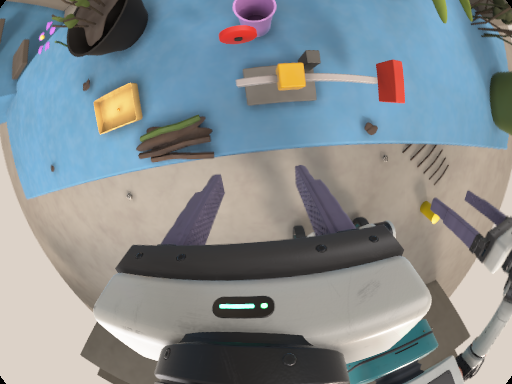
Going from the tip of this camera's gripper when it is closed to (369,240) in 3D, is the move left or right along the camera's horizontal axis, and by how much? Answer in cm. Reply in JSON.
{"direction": "right", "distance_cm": 4.4}

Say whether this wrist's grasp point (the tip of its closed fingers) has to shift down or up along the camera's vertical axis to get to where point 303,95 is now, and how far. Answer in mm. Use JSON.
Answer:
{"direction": "up", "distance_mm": 231}

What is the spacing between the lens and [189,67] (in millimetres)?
420

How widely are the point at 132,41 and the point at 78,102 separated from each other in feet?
1.100

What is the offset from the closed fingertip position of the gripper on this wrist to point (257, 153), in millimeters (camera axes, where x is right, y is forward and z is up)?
(4, 739, 181)

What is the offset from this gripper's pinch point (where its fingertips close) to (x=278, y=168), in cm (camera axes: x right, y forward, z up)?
(11.4, 76.9, 10.9)

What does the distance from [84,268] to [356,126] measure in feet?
9.555

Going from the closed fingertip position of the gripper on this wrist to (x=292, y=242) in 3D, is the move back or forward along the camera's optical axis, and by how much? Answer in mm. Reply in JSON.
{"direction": "back", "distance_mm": 132}

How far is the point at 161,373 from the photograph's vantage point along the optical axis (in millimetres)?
28

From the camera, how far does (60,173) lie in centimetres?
56.1

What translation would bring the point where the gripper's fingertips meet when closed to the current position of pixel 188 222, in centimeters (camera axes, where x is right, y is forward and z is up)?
(-4.8, -8.8, -3.4)

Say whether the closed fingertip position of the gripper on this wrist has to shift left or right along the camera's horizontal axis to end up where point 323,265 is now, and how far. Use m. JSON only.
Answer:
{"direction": "right", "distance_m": 0.021}

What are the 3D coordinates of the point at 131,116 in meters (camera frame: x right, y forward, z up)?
(-0.388, 0.472, 0.235)

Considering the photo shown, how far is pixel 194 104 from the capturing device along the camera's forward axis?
1.529 ft

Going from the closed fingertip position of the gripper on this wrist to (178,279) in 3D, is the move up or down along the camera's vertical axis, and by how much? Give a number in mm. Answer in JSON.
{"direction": "down", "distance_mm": 47}

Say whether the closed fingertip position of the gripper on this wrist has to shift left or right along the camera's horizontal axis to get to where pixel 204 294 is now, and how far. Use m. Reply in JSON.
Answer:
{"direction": "left", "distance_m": 0.020}

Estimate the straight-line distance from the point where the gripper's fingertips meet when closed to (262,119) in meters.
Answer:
0.329

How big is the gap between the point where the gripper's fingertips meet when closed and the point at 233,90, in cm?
35.7

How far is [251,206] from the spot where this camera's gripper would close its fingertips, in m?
0.875

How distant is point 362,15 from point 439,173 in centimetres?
126.7
